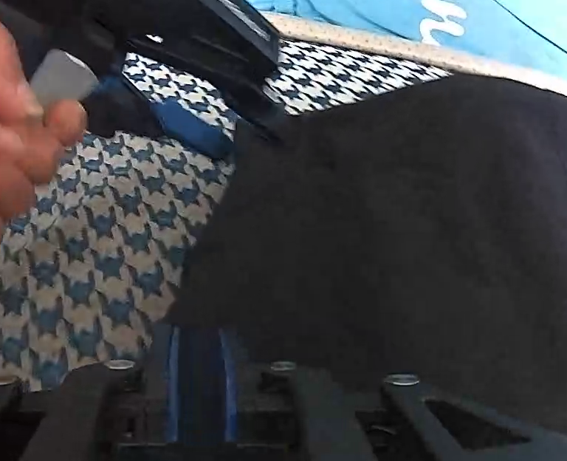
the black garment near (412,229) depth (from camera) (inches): 9
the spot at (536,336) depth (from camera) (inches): 7
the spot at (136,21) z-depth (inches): 7
